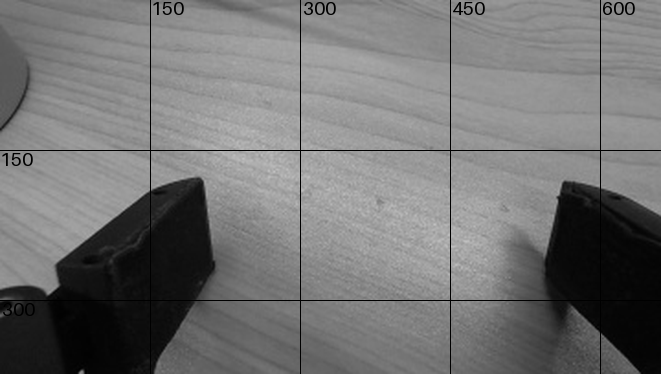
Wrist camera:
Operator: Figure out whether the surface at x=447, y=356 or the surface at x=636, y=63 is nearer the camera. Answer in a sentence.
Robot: The surface at x=636, y=63 and the surface at x=447, y=356 differ in depth, and the closer of them is the surface at x=447, y=356.
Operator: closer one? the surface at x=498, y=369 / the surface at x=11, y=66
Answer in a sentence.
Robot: In the depth comparison of the surface at x=498, y=369 and the surface at x=11, y=66, the closer one is the surface at x=498, y=369.
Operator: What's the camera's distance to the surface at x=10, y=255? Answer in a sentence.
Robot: From the viewpoint of this photo, the surface at x=10, y=255 is 104mm away.
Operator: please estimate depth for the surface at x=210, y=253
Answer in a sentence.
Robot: In camera coordinates, the surface at x=210, y=253 has a depth of 97mm.
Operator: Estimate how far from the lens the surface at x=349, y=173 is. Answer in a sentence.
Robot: The range from the camera to the surface at x=349, y=173 is 112mm.
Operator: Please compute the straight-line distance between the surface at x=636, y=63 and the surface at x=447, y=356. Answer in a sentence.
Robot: The direct distance between the surface at x=636, y=63 and the surface at x=447, y=356 works out to 115mm.
